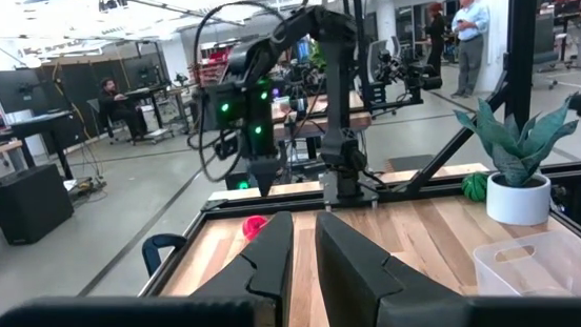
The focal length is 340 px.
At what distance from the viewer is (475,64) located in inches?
173.26

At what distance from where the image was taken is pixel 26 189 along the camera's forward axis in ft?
9.158

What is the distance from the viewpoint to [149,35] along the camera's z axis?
4933 mm

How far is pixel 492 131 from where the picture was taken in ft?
1.983

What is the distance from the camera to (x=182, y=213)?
2952 mm

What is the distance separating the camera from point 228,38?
477.0 cm

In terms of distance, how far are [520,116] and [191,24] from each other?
16.658 ft

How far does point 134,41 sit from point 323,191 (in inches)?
199.24

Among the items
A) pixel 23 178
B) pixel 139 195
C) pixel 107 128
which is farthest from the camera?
pixel 107 128

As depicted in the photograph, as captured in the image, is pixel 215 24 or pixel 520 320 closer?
pixel 520 320

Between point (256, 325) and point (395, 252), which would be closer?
point (256, 325)

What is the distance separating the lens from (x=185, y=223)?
2.767m

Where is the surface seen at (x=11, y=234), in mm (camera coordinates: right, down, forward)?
(-2394, 612, 2790)

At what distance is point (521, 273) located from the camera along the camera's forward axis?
0.512 metres

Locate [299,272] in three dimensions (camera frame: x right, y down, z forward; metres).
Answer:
(0.015, 0.192, 0.594)

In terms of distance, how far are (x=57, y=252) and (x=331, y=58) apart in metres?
2.896

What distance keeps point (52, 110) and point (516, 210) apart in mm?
4217

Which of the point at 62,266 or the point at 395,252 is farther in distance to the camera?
the point at 62,266

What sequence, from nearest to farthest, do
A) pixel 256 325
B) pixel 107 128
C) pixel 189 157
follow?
pixel 256 325 → pixel 189 157 → pixel 107 128

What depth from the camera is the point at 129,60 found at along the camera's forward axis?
488.3cm

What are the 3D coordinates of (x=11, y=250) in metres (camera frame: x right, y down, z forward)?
(-2.358, 0.736, 2.745)

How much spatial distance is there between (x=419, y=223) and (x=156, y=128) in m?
5.409

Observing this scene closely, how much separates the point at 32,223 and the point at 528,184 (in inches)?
135.30
